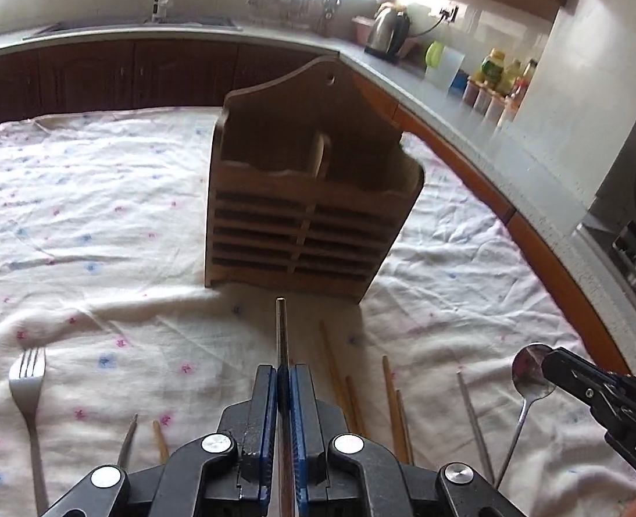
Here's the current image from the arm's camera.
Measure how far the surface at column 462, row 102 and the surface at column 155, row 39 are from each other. About 40.1 in
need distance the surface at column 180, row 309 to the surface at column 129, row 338 About 1.8 in
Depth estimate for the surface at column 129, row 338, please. About 9.1 in
